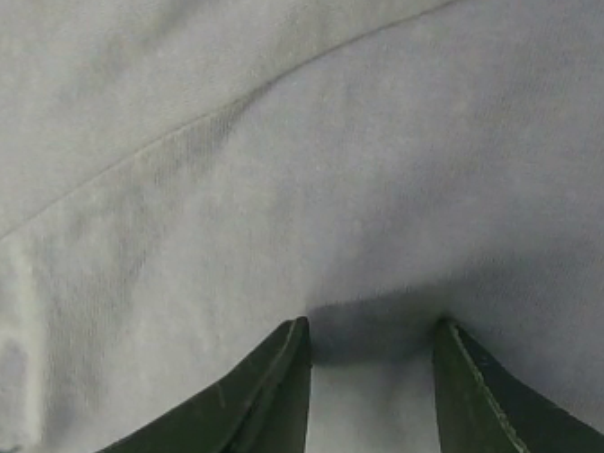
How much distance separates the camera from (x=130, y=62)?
155 mm

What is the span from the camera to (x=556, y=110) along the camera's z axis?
137 millimetres

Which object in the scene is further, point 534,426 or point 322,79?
point 322,79

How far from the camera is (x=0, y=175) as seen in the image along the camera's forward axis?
6.93 inches

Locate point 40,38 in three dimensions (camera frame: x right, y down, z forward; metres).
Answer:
(-0.056, -0.040, 0.161)

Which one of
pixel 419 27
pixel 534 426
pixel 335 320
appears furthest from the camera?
pixel 335 320

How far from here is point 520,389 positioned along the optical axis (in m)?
0.100

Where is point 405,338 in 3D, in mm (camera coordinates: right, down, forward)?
(23, 25, 158)

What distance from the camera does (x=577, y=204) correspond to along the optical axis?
142 millimetres

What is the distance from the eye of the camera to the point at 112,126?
162 mm

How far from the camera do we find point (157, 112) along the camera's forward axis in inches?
6.21

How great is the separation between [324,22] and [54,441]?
0.122 meters

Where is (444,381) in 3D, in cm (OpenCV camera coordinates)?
(2.6, 2.9, 12.8)

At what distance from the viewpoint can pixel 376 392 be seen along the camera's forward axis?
0.525 ft

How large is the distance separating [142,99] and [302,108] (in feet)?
0.114

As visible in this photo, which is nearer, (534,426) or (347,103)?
(534,426)

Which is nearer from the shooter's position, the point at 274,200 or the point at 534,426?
the point at 534,426

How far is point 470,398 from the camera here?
10.0 cm

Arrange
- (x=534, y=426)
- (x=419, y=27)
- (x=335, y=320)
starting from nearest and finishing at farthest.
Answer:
(x=534, y=426) → (x=419, y=27) → (x=335, y=320)

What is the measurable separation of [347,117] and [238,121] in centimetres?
2.4

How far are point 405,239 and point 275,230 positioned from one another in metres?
0.029

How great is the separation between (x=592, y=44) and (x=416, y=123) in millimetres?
37

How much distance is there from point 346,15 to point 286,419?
8.0 centimetres
